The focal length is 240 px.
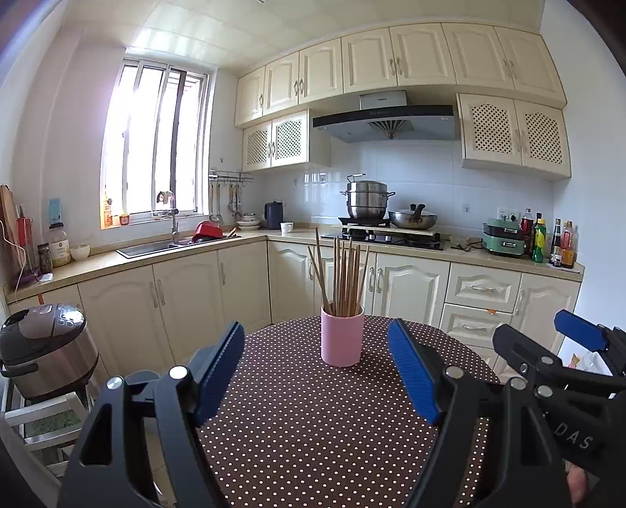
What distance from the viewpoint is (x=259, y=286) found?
1.721 metres

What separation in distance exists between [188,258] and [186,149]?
3.644ft

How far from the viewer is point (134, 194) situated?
4.505 feet

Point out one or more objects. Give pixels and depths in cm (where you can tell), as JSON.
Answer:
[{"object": "pink cup", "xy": [341, 336], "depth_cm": 42.4}, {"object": "brown polka-dot cloth", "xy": [313, 422], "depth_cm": 30.2}, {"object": "rice cooker", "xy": [43, 348]}, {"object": "sink", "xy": [153, 248]}]

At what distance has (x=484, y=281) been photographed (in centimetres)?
100.0

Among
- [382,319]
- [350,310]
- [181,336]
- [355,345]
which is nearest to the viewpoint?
[355,345]

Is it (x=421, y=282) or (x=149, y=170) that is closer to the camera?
(x=421, y=282)

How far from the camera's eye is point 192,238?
60.20 inches

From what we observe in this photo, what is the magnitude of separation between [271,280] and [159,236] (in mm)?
928

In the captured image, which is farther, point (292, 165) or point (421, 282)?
point (292, 165)

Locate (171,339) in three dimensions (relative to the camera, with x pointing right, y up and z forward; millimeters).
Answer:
(-814, -439, 1152)

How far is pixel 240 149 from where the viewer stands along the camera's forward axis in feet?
6.669

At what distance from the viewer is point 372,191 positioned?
1478mm

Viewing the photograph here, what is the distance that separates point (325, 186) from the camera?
2.051m

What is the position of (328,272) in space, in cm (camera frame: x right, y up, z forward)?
(8.4, -6.6, 151.0)

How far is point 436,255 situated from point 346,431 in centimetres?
105.2

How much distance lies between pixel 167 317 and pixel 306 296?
918mm

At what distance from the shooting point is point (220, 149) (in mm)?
1857
